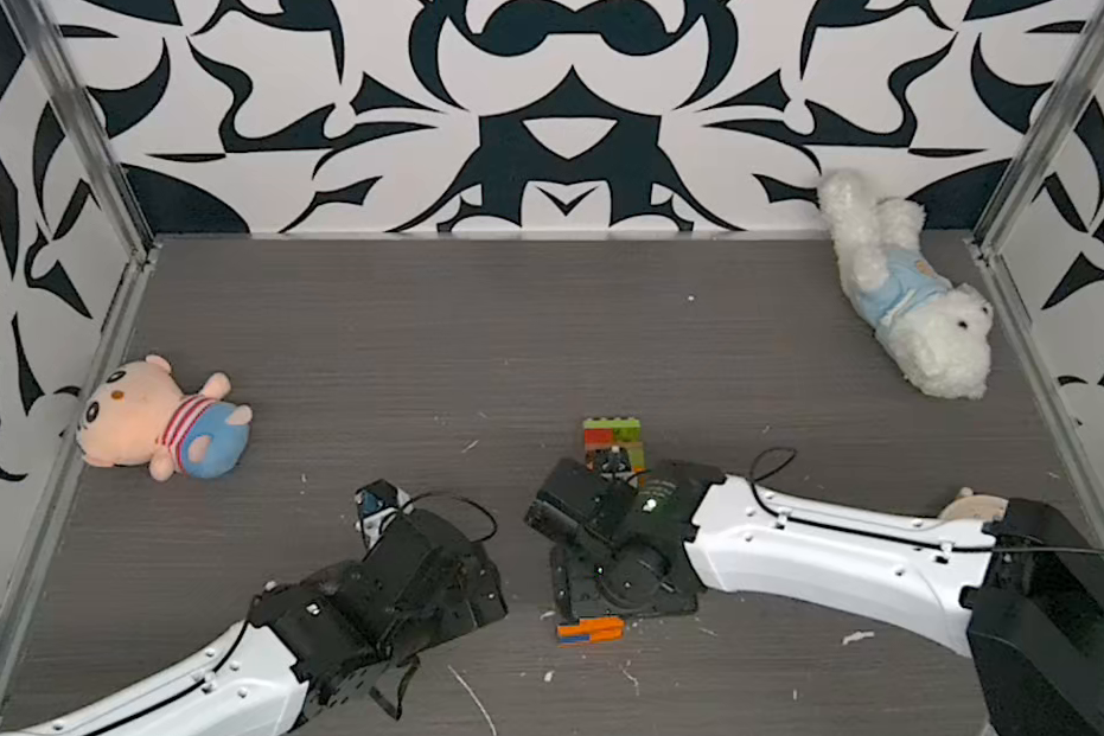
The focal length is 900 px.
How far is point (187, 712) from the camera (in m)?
0.513
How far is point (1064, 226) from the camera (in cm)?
112.5
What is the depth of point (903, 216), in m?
1.183
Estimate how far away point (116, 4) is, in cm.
101.0
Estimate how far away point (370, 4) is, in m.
1.009
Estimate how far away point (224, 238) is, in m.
1.257
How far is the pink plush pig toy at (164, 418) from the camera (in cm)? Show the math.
Real size ≈ 18.7 cm
Opposite edges: (77, 399), (251, 436)
Size in pixels = sqrt((251 - 77)^2 + (436 - 399)^2) = 178 px
Distance = focal length * real size / size in pixels = 900 * 18.7 / 178 = 94.6 cm
